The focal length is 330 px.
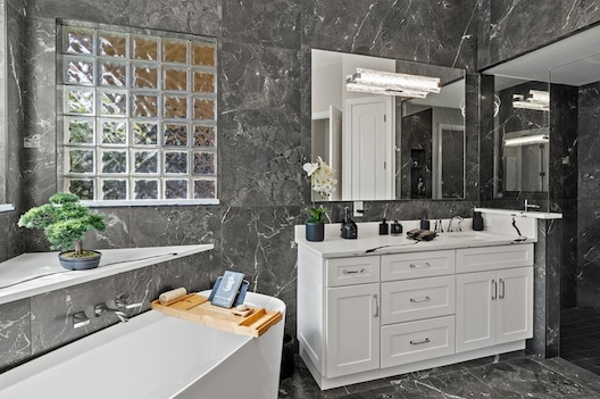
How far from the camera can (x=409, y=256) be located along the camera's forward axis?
220cm

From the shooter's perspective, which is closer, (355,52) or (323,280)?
(323,280)

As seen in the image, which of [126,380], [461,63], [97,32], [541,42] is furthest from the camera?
[461,63]

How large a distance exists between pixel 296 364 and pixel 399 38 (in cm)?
264

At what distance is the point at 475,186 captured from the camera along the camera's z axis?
9.78 feet

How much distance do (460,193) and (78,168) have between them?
294 cm

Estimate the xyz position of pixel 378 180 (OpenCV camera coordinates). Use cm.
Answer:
(63, -16, 264)

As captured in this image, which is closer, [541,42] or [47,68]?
[47,68]

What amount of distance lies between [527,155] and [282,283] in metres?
2.34

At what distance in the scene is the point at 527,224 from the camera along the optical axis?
99.8 inches

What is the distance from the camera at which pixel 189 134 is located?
2270mm

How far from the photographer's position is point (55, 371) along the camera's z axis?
4.82 feet

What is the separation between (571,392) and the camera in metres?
2.07

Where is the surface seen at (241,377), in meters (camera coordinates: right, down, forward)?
(-0.27, 0.81, 1.55)

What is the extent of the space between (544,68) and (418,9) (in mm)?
1202

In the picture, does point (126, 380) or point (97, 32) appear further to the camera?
point (97, 32)

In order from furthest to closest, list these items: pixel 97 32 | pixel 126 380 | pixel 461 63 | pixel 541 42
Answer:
pixel 461 63, pixel 541 42, pixel 97 32, pixel 126 380

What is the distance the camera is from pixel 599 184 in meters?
3.08

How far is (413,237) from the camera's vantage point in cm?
249

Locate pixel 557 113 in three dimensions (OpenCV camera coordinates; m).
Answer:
(2.37, -0.80, 3.03)

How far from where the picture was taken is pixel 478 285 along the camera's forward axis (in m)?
2.38

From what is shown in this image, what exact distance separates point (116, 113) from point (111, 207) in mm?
610

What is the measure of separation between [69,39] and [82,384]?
1.94 meters
